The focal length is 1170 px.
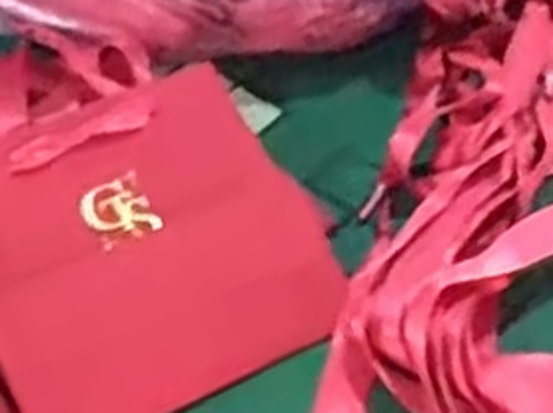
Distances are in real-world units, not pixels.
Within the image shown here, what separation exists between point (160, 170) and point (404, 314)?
0.125 metres

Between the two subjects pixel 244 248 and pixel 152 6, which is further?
pixel 152 6

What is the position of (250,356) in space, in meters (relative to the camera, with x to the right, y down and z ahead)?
(-0.010, 0.061, 0.483)

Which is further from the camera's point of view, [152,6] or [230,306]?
[152,6]

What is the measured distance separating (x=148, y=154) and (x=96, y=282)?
63 mm

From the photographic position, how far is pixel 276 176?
0.517 m

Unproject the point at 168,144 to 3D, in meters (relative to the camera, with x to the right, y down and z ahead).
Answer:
(-0.047, -0.027, 0.519)

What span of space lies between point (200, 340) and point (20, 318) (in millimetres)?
72

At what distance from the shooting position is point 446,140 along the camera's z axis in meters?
0.530

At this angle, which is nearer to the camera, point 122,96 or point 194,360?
point 194,360

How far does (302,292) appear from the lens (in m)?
0.493

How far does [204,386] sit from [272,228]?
0.244ft

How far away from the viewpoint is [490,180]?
0.515 metres

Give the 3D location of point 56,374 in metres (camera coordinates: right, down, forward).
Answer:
(-0.086, 0.065, 0.466)

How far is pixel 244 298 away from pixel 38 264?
0.279 feet

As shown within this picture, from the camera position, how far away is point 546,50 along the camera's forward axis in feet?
1.850

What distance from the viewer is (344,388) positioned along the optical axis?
1.519 feet

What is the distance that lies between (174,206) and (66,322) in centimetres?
6.8

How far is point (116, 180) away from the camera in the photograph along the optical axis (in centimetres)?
50.8

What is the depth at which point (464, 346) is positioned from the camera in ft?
1.453

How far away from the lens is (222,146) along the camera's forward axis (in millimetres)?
521
